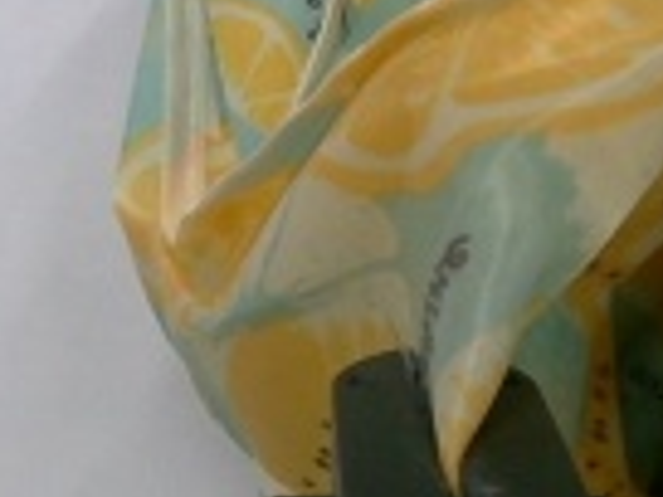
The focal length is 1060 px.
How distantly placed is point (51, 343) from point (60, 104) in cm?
5.4

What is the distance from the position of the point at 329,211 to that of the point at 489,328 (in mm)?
27

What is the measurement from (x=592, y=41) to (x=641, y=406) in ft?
0.161

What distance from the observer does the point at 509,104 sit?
103 mm

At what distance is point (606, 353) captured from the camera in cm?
12.5

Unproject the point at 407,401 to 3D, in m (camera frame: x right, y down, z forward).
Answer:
(0.007, 0.015, 0.098)

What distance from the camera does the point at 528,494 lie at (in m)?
0.081

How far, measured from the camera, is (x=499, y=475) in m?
0.084

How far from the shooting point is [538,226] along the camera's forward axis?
96 mm

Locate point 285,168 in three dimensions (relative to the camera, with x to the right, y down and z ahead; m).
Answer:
(-0.005, -0.009, 0.118)

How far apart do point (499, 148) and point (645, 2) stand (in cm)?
2.0

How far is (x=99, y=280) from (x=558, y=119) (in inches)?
4.66

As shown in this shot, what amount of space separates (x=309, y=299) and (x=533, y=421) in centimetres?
3.4

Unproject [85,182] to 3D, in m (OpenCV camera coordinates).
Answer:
(-0.048, -0.012, 0.209)

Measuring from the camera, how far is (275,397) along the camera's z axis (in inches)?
5.10

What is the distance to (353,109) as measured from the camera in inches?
4.40

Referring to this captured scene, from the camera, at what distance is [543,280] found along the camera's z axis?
0.096m

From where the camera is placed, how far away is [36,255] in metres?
0.203
